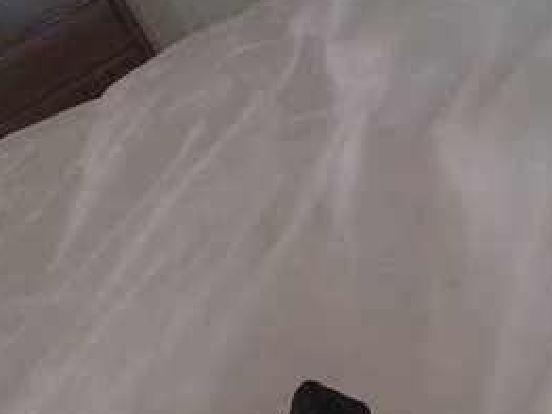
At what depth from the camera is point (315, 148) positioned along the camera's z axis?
602 mm

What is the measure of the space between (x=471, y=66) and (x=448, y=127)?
0.081 metres

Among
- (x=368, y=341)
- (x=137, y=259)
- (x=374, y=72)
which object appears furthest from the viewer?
(x=374, y=72)

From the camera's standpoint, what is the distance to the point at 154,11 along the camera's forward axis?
3230mm

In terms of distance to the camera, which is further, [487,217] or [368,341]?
[487,217]

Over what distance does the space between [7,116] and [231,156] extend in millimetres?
2288

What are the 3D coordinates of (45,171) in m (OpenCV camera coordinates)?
(-0.271, -0.040, 0.977)

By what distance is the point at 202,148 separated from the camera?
73.6cm

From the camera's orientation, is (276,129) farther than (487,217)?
Yes

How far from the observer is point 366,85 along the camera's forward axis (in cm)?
64.2

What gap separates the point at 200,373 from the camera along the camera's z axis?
0.395 metres

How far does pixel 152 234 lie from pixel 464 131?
9.52 inches

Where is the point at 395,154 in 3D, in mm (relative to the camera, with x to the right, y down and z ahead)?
(74, -31, 509)

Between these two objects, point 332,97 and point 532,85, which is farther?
point 332,97

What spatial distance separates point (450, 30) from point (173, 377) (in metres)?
0.374

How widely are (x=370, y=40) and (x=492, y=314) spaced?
43.7 centimetres

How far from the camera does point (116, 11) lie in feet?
9.011

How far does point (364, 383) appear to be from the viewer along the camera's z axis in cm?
34.5

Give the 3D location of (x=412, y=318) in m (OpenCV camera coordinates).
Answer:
(0.062, 0.051, 0.371)

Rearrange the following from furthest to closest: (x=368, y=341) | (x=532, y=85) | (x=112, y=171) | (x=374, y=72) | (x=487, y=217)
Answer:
(x=112, y=171)
(x=374, y=72)
(x=532, y=85)
(x=487, y=217)
(x=368, y=341)

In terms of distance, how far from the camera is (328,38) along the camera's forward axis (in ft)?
2.789

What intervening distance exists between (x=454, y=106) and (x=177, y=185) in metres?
0.249

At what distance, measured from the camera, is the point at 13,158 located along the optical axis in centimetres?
112.9
